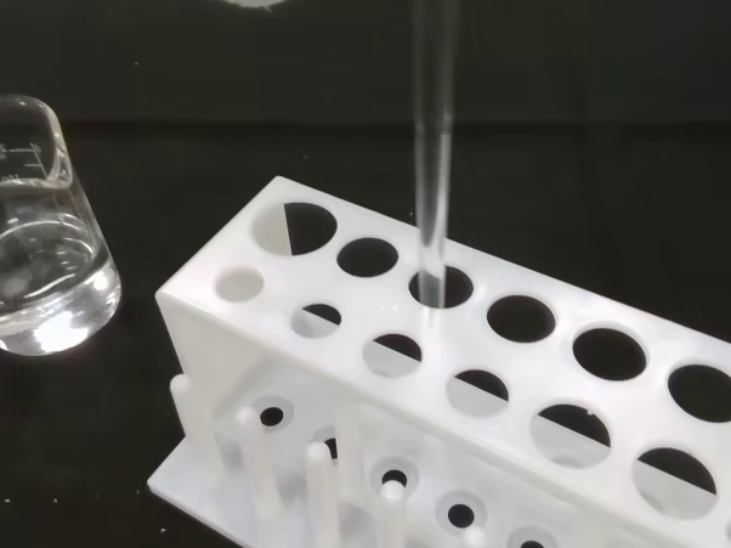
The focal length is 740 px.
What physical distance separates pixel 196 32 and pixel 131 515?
363mm

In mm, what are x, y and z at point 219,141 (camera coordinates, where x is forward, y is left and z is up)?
(447, 88, 80)

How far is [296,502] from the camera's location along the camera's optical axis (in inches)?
11.12

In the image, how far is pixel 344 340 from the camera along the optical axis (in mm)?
231

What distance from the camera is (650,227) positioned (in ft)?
1.266

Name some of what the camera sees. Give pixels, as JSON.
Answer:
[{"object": "white test tube rack", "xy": [493, 380]}, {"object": "glass rod", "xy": [434, 162]}]

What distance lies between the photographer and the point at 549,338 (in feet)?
0.751

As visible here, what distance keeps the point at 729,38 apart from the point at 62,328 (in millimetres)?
460

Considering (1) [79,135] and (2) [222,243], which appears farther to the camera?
(1) [79,135]

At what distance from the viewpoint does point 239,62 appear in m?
0.506

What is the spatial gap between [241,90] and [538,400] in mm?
337

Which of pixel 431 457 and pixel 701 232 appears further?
pixel 701 232

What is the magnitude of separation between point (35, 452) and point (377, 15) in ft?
1.249

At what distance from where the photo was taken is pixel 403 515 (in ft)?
0.724

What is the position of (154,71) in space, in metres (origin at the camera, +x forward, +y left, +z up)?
(0.500, 0.141, 0.136)

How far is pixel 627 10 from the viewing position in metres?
0.537

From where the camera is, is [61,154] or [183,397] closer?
[183,397]

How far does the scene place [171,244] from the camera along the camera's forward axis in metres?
0.388
